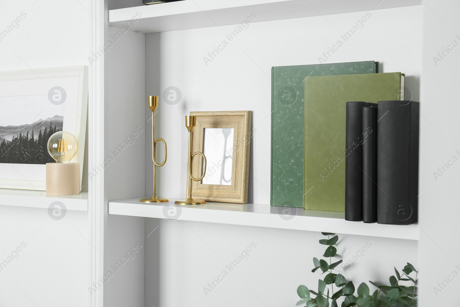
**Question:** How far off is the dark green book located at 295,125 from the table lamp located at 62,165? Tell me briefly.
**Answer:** Estimated: 52 centimeters.

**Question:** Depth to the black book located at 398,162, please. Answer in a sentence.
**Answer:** It's about 104 centimeters away.

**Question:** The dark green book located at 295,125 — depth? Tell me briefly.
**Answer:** Close to 124 centimeters.

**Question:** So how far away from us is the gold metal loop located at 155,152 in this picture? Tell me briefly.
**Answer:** About 133 centimeters from the camera.

